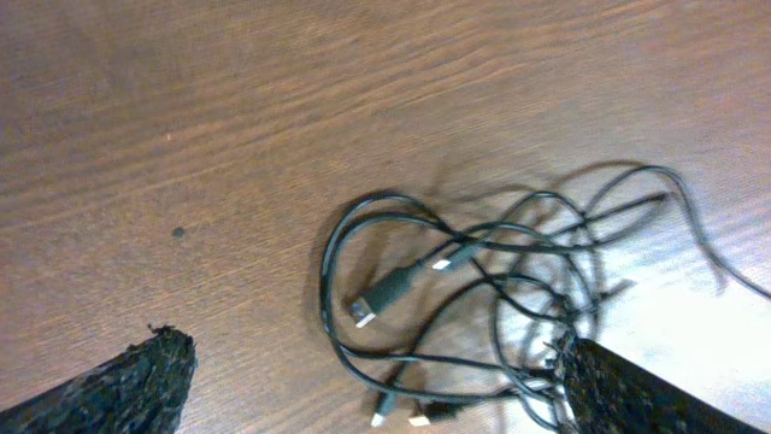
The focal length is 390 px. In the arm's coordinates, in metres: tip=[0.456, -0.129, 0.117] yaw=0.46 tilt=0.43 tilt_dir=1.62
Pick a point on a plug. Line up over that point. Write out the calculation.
Plug: pixel (392, 287)
Spot straight below the gripper: (343, 265)
Offset right in the picture ≈ 0.027 m
Offset up in the picture ≈ -0.013 m
Picture right, in the arm's axes = (cos(yaw), sin(yaw)) = (cos(0.46), sin(0.46)) = (0.896, 0.444)
Picture up, in the arm's axes = (-sin(yaw), cos(yaw)) = (-0.444, 0.896)
Move = offset right * picture right + offset up * picture up = 0.027 * (0.896, 0.444) + (-0.013) * (-0.444, 0.896) = (0.030, 0.000) m
New position = tip + move = (0.456, -0.129) + (0.030, 0.000) = (0.486, -0.129) m
Distance to move = sqrt(0.030^2 + 0.000^2) = 0.030 m
Lined up to begin with (within 0.02 m)? 0.030 >= 0.02, so no
